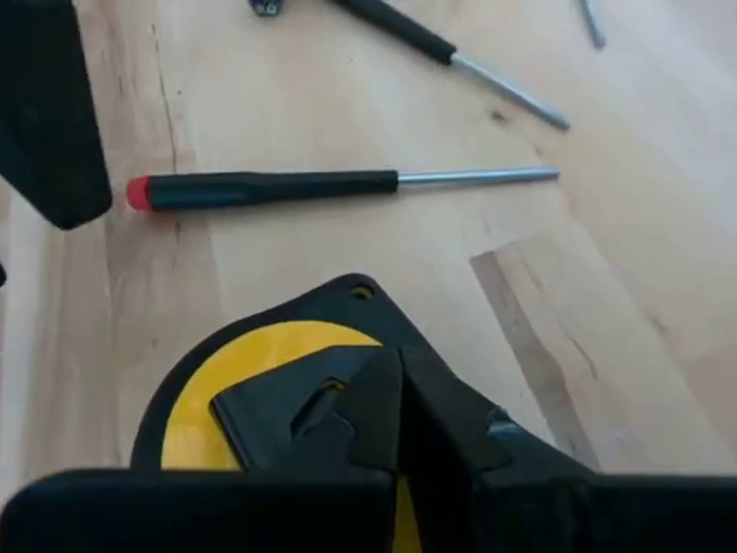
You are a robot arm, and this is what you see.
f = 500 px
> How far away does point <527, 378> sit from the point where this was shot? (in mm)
I'd estimate 139 millimetres.
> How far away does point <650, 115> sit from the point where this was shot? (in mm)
I'd estimate 172 millimetres.
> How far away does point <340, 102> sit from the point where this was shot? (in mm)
I'd estimate 184 millimetres.
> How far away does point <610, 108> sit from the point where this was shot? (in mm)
I'd estimate 175 millimetres.
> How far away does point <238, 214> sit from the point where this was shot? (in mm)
I'd estimate 167 millimetres.
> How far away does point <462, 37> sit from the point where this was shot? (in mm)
I'd estimate 193 millimetres.
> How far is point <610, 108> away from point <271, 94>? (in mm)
approx 122 millimetres
